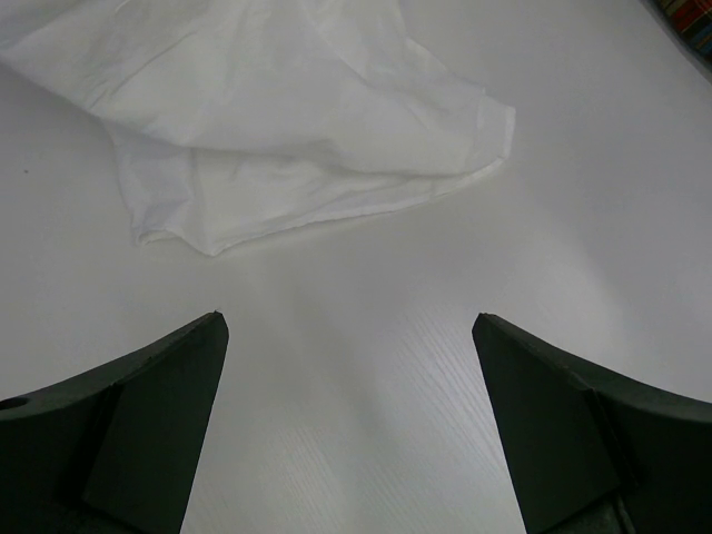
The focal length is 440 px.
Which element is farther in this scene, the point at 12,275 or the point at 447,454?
the point at 12,275

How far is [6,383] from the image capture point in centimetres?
36.7

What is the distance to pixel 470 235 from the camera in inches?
14.99

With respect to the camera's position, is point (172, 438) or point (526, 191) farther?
point (526, 191)

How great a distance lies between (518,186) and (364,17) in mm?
200

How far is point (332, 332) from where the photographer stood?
14.41 inches

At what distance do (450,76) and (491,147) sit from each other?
8.6 cm

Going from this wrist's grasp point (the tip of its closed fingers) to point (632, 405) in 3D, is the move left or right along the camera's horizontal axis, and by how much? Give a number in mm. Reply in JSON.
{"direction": "right", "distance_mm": 49}

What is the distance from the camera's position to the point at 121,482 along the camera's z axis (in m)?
0.08

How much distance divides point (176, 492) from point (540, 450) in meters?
0.09

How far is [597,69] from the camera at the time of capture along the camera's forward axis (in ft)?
1.36

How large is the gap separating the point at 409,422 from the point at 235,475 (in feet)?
0.48

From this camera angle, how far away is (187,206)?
37.1cm

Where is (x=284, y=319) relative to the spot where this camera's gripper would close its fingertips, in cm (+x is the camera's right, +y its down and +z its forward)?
(-6.1, 2.2, 22.1)

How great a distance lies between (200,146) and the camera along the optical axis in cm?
34.9

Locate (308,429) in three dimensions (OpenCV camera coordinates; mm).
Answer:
(-40, 129, 350)

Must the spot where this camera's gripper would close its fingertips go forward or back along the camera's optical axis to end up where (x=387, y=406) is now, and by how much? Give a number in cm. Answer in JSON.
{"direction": "forward", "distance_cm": 20.2}

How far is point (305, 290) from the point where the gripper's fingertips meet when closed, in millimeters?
230

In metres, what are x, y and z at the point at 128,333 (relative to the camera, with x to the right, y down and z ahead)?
(-0.198, 0.054, 0.373)

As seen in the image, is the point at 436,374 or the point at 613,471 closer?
the point at 613,471

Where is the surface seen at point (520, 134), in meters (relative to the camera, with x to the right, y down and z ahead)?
(0.151, -0.127, 0.401)

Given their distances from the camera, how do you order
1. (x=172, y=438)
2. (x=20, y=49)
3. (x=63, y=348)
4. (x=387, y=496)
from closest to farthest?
1. (x=172, y=438)
2. (x=20, y=49)
3. (x=387, y=496)
4. (x=63, y=348)

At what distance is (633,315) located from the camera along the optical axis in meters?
0.36

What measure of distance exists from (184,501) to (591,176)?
1.328ft

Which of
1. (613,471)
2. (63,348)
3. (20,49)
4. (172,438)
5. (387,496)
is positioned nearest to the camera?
(613,471)

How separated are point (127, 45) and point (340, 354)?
10.88 inches

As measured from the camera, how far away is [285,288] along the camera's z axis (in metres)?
0.38
